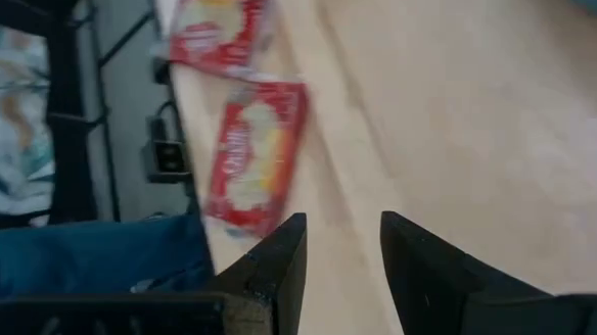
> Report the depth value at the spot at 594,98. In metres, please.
The depth is 0.204 m.
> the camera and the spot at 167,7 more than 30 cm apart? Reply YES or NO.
YES
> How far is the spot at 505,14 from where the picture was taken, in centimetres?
23.6 cm from the camera.
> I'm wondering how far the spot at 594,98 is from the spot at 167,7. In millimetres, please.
Just about 500 mm.
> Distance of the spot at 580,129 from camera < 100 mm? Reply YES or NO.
NO
